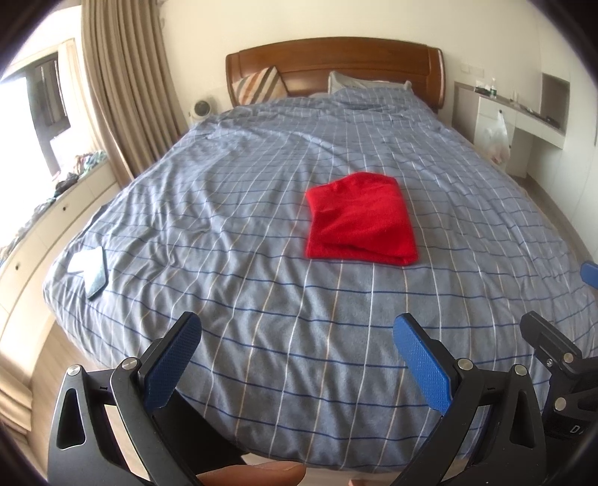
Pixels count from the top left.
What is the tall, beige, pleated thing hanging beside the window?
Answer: A curtain
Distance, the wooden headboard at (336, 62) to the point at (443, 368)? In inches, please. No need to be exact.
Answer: 78
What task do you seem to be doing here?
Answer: Folding a red cloth item
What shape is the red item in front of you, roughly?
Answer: Roughly square
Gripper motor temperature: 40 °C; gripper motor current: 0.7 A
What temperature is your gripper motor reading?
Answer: My gripper motor is reading 40 °C.
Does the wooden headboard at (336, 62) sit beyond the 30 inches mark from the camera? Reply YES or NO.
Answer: YES
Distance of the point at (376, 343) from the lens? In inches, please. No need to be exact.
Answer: 10
